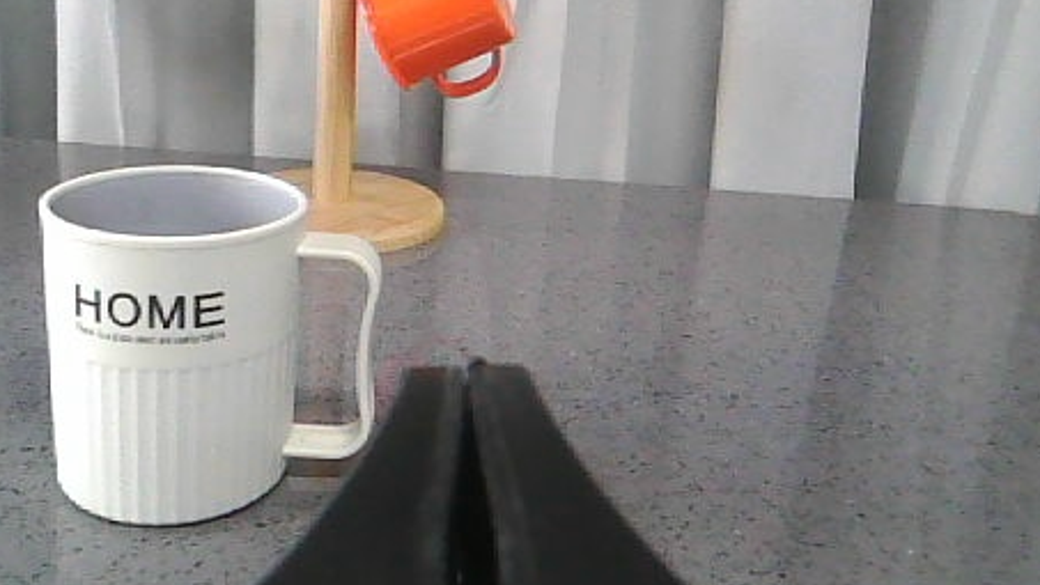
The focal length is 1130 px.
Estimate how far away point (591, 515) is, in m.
0.083
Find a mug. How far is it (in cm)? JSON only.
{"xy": [182, 342], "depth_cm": 33.5}
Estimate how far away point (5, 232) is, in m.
0.603
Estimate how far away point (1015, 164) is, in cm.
75.2
